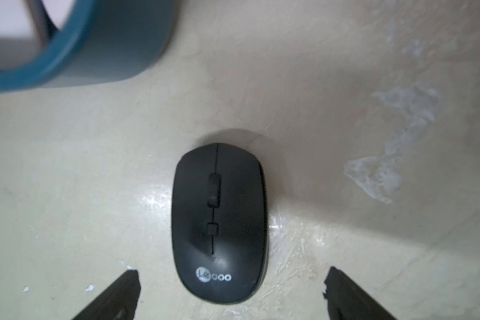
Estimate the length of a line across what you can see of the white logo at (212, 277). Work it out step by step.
Real size ≈ 1.8 cm
Edge pixels: (195, 272), (226, 281)
Size in pixels = √((226 - 195)² + (281 - 272)²) = 32 px
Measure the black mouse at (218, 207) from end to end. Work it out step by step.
Real size ≈ 8.7 cm
Edge pixels: (216, 143), (221, 303)
Size in pixels = √((221 - 216)² + (303 - 143)²) = 160 px
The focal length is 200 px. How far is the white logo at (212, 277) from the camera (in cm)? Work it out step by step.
Depth = focal length × real size / size in pixels = 200 × 1.8 / 32 = 11.2 cm
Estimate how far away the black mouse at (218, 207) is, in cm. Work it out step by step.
Depth = focal length × real size / size in pixels = 200 × 8.7 / 160 = 10.9 cm
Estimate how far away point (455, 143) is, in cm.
10.5
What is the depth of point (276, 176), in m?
0.127
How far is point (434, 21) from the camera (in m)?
0.096
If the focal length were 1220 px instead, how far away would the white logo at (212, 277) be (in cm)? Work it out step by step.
Depth = focal length × real size / size in pixels = 1220 × 1.8 / 32 = 68.6 cm
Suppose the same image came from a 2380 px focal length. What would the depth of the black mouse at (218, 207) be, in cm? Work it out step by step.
Depth = focal length × real size / size in pixels = 2380 × 8.7 / 160 = 129.4 cm
